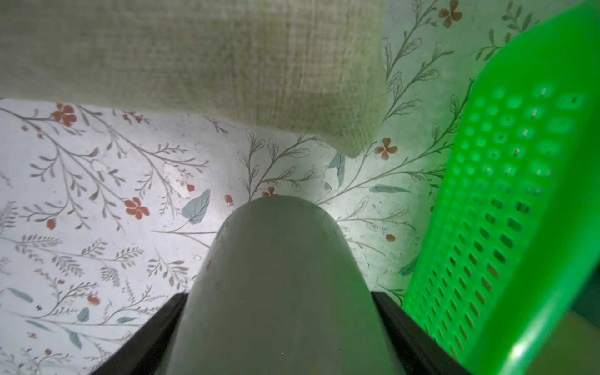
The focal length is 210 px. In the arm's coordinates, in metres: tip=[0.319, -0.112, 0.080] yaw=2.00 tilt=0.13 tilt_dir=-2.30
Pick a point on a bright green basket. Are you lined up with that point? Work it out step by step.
Bright green basket: pixel (509, 257)
Spot straight below the gripper: (292, 220)
Gap right in the picture ~ 0.085 m
Gap up in the picture ~ 0.028 m (measured parallel to the ground, though from here the point appears below the landing spot)
Picture right, in the arm's axes = (cos(yaw), sin(yaw)) = (cos(2.00), sin(2.00)) = (-0.416, 0.909)
Picture up, in the arm's axes = (-sin(yaw), cos(yaw)) = (-0.909, -0.416)
Move = gap right * picture right + gap up * picture up = 0.085 * (-0.416, 0.909) + 0.028 * (-0.909, -0.416) = (-0.061, 0.066) m
New position = tip + move = (0.319, -0.112) + (-0.061, 0.066) = (0.258, -0.046) m
Length of the move = sqrt((-0.061)**2 + 0.066**2) = 0.090 m
Lined up (within 0.02 m)? 0.090 >= 0.02, so no
